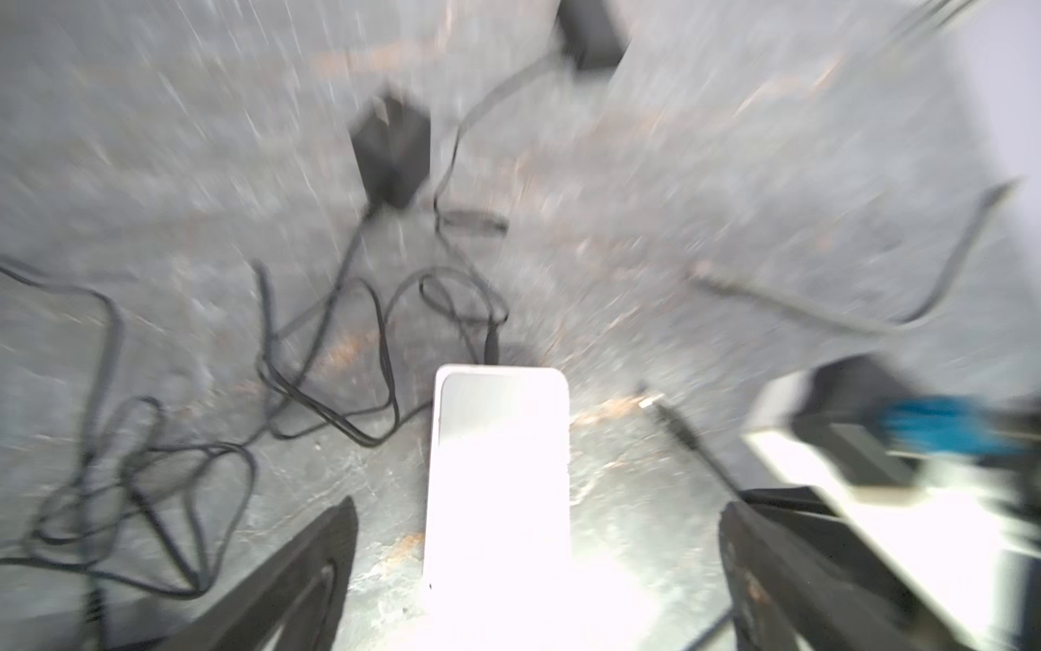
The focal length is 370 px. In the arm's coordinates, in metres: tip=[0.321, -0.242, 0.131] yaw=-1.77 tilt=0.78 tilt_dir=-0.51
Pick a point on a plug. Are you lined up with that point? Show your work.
Plug: pixel (594, 46)
Going straight down, the gripper lands at: (470, 482)
Error right in the image ≈ 0.076 m
Error up in the image ≈ 0.263 m
Image right, in the arm's axes = (cos(yaw), sin(yaw)) = (cos(-1.77), sin(-1.77)) = (-0.198, -0.980)
Image up, in the arm's axes = (-sin(yaw), cos(yaw)) = (0.980, -0.198)
Move = error right × image right + error up × image up = 0.076 × (-0.198, -0.980) + 0.263 × (0.980, -0.198) = (0.243, -0.127) m
Goal = tip + move = (0.321, -0.242) + (0.243, -0.127) = (0.564, -0.369) m
Distance to move = √(0.243² + (-0.127)²) = 0.274 m
Lined up (within 0.02 m)? 0.274 ≥ 0.02, so no
